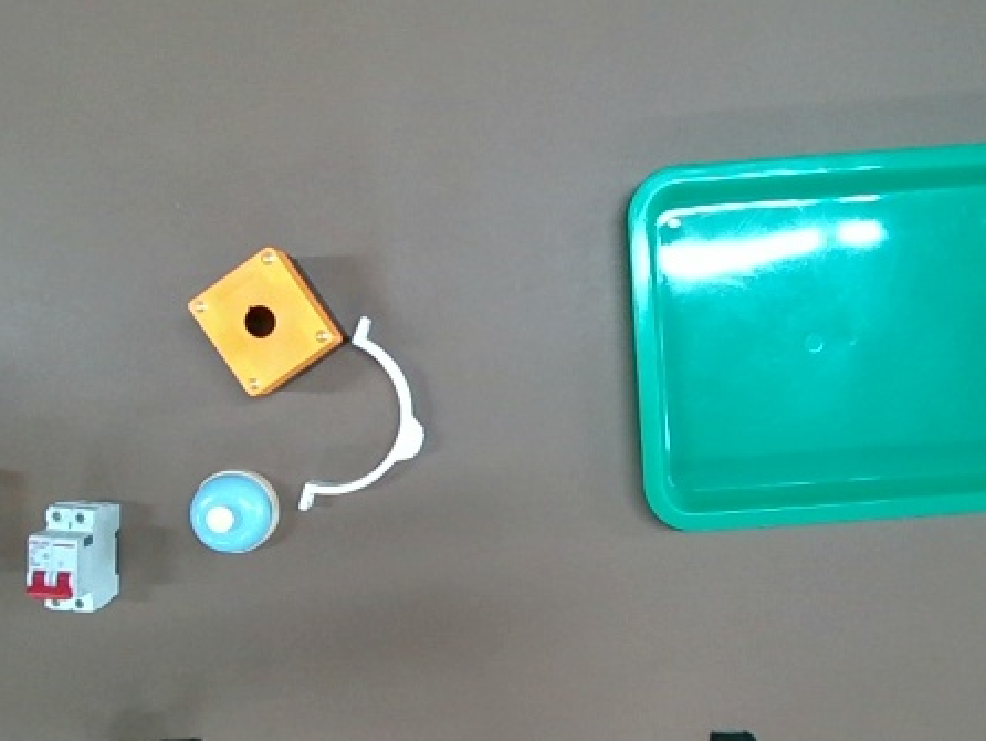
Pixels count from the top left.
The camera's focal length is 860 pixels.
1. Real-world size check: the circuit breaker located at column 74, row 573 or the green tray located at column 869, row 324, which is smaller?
the circuit breaker
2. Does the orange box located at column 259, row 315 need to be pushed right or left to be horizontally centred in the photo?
right
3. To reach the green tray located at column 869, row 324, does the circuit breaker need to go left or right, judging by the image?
right
